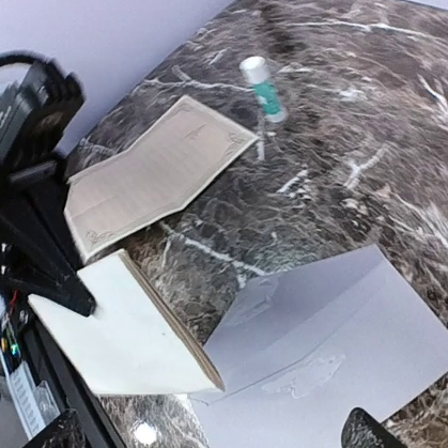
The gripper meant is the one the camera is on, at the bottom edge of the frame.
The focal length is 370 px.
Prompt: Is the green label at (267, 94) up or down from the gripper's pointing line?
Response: Up.

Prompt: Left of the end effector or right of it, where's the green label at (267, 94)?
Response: Right.

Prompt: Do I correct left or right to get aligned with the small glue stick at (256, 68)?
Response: Right.

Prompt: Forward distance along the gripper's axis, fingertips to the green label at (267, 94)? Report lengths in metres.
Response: 0.367 metres.

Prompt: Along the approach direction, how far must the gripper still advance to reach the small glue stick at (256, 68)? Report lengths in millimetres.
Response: 350 millimetres.

